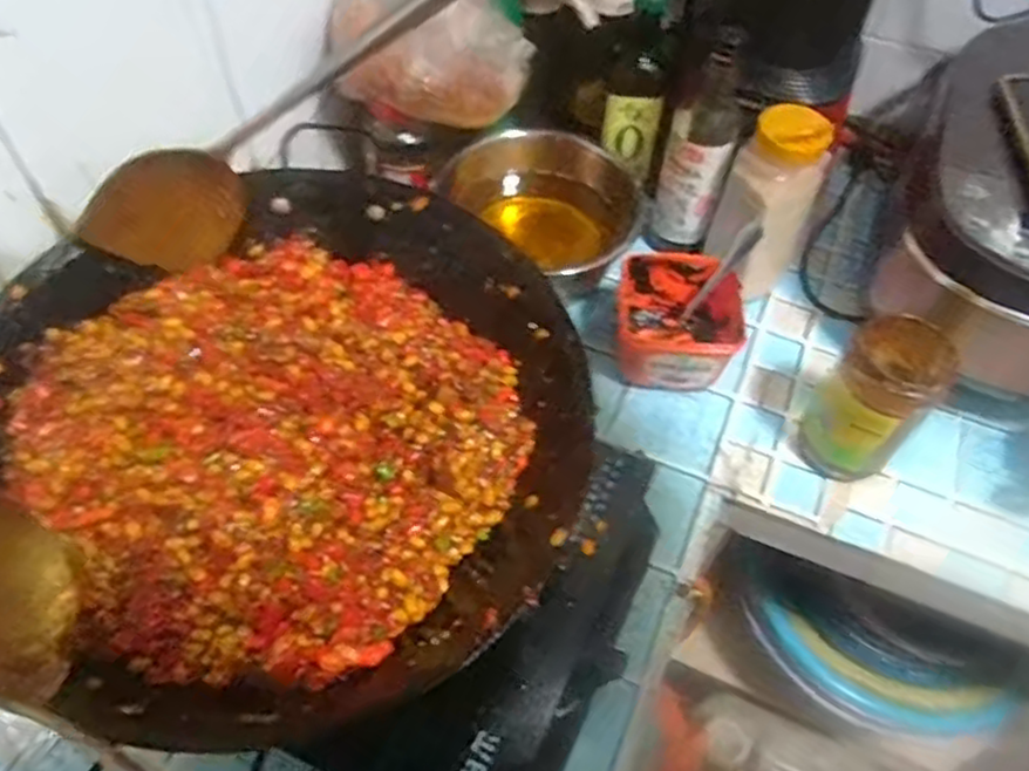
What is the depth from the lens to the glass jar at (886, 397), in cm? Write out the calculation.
Edge pixels: (931, 323), (821, 474)
True size across the line of sight ~ 16.0 cm
Size in pixels = sqrt((931 - 821)**2 + (474 - 323)**2) = 187 px
Focal length ~ 800 px
Depth = focal length * true size / size in pixels = 800 * 16.0 / 187 = 68.4 cm
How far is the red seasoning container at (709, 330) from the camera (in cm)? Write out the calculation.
Edge pixels: (681, 252), (681, 391)
True size across the line of sight ~ 13.3 cm
Size in pixels = 391 - 252 = 139 px
Depth = focal length * true size / size in pixels = 800 * 13.3 / 139 = 76.5 cm
